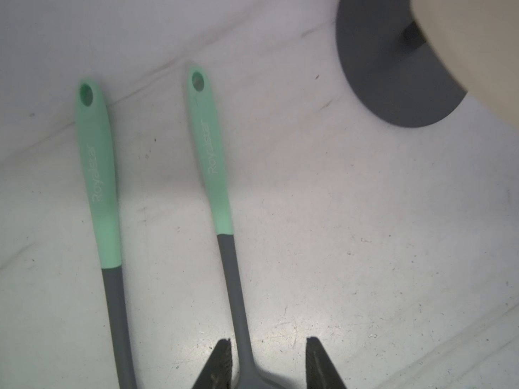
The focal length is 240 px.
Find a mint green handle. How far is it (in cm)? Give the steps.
Pixel: (93, 130)
Edges: (83, 175), (114, 171)
Apparent span = sqrt((114 - 83)^2 + (175 - 171)^2) = 31 px
Physical span: about 2.0 cm
Depth = focal length * physical span / apparent span = 240 * 2.0 / 31 = 15.5 cm
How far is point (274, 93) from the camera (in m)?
0.180
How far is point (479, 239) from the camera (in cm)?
23.6
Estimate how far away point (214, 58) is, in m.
0.169
